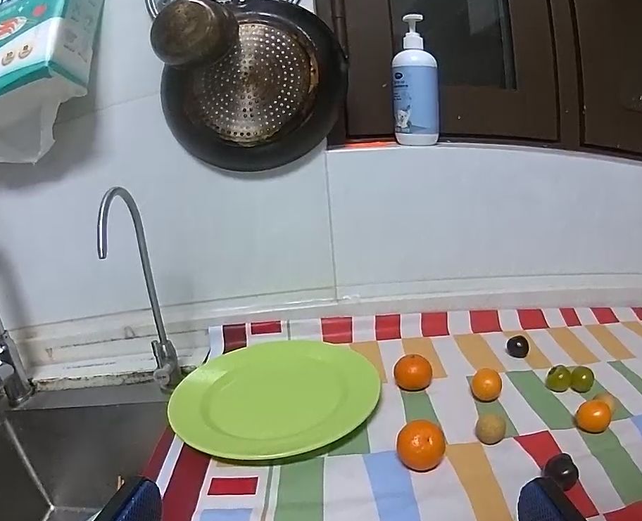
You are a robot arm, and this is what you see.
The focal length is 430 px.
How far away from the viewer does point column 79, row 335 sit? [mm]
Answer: 589
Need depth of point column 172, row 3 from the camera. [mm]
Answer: 404
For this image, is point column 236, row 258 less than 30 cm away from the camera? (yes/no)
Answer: no
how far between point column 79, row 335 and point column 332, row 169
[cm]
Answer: 44.5
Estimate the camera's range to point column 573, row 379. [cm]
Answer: 39.6
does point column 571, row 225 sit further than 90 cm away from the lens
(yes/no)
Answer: no
